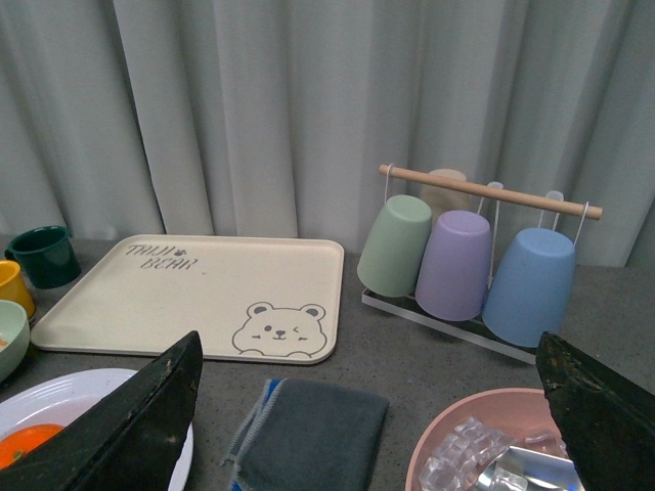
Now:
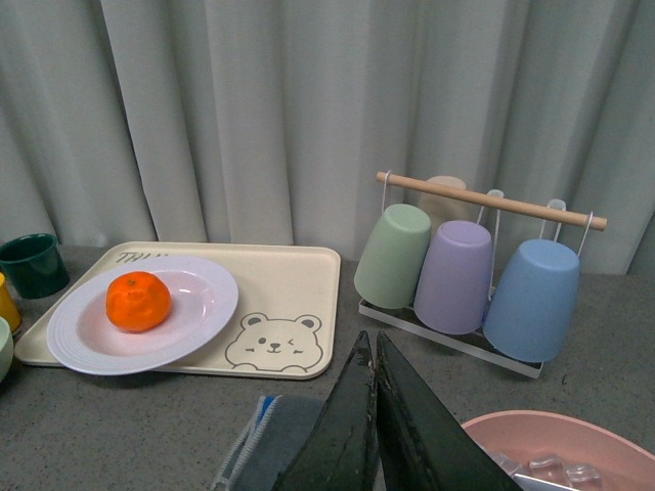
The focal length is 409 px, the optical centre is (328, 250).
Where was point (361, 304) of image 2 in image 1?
[364, 294]
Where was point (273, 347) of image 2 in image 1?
[279, 334]
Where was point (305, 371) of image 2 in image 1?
[309, 357]
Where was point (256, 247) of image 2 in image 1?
[261, 239]
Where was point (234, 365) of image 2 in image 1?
[241, 351]
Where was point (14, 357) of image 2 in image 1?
[30, 342]
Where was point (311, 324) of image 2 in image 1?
[315, 313]
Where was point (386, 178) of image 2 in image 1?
[388, 170]
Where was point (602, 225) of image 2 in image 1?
[597, 214]
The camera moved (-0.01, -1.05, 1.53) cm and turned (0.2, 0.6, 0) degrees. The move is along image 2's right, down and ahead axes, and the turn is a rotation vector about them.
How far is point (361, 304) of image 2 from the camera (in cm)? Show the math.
In image 1: (364, 294)
Lens distortion: small
Without the rotation = (364, 294) rotated by (-0.2, -0.6, 0) degrees = (360, 295)
Disparity in y = 295 - 304 = -9 px, too small to triangulate
Estimated depth ≈ 55.2 cm
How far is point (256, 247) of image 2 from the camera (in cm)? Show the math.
In image 1: (261, 239)
Lens distortion: small
Without the rotation = (261, 239) rotated by (-0.2, -0.6, 0) degrees = (257, 240)
Disparity in y = 240 - 247 = -7 px, too small to triangulate
Estimated depth ≈ 68.0 cm
